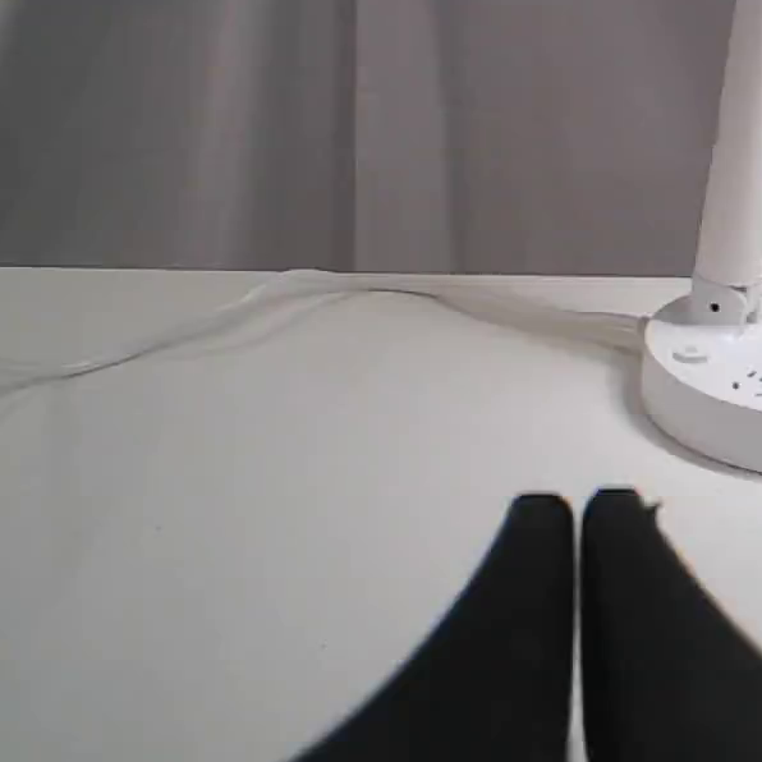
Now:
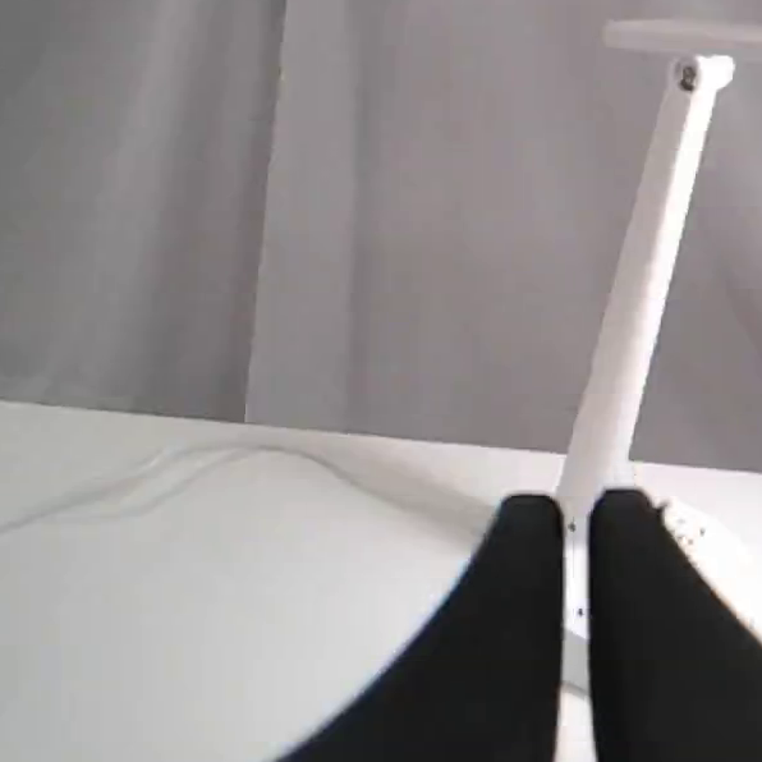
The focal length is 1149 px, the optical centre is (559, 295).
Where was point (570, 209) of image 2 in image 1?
[669, 114]
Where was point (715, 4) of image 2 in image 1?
out of view
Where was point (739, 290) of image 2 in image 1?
out of view
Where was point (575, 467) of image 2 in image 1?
[713, 239]
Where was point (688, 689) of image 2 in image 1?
on the gripper
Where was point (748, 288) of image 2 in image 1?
out of view
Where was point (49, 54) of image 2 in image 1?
[128, 8]
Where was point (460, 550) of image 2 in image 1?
[592, 361]
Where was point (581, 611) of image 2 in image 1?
moved
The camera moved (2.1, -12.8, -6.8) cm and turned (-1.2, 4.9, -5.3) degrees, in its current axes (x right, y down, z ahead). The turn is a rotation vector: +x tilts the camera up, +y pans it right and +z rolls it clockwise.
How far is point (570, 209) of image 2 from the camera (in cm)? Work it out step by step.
Match in image 1: (669, 114)
Lens distortion: small
With the camera's turn undone = (669, 114) rotated by (1.2, -4.9, 5.3) degrees = (588, 97)
Shift in y = 97 − 209 = -112 px
Pixels from centre = 97 − 295 = -198 px
Depth = (focal length × move down − pixels from centre × move ahead) ÷ shift = (1149 × (-12.8) − (-198) × (-6.8)) ÷ (-112) = (-14707.2 − 1346.4) ÷ (-112) = -16053.6 ÷ (-112) = 143.3 cm
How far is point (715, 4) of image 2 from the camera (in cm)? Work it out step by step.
Match in image 1: out of view, so can't triangulate
Depth ≈ 143.6 cm
